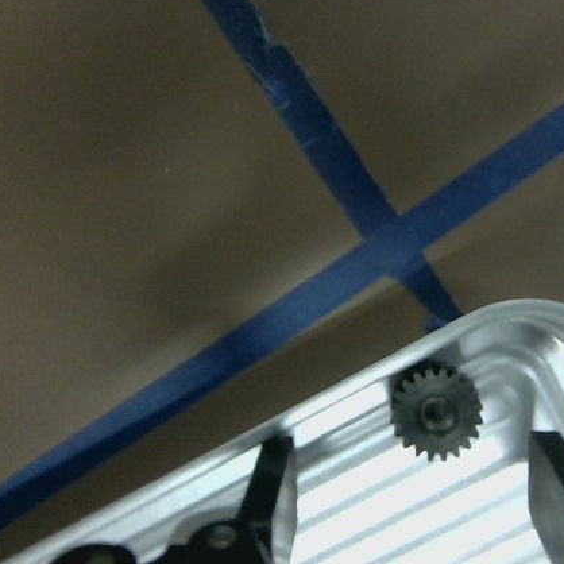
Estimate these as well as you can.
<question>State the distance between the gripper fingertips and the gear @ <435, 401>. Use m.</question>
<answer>0.022 m</answer>
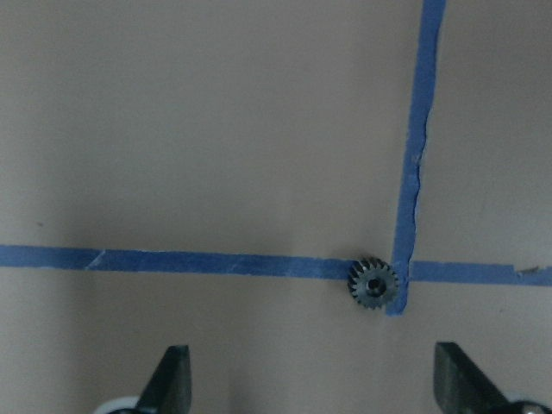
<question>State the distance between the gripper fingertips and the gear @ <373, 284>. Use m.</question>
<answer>0.044 m</answer>
